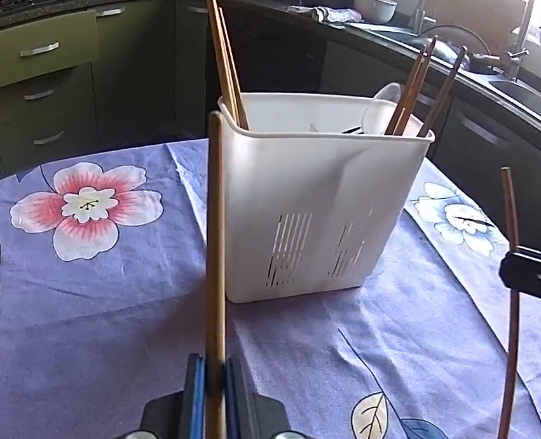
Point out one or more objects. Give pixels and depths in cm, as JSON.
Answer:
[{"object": "white utensil basket", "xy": [318, 197], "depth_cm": 26.1}]

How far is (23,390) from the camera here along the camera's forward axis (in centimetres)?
22.2

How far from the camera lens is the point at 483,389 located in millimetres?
284

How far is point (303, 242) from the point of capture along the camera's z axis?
0.288m

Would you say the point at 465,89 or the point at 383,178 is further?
the point at 465,89

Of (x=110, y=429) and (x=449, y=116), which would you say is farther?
(x=449, y=116)

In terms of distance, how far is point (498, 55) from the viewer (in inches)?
41.15

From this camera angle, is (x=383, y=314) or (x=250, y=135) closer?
(x=250, y=135)

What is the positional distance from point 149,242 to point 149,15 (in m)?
1.497

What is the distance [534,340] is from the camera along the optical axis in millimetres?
335

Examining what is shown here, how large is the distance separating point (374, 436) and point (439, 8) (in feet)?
4.652

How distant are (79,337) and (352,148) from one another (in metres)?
0.242

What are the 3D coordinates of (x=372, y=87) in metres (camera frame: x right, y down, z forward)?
(0.274, -0.348, 0.967)

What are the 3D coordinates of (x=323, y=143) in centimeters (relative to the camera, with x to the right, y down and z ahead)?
(3.2, -4.5, 23.1)

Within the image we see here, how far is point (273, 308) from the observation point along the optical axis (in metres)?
0.321

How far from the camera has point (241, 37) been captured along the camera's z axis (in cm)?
129.0

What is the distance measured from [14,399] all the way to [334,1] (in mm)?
1383

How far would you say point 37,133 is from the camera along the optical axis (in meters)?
1.462
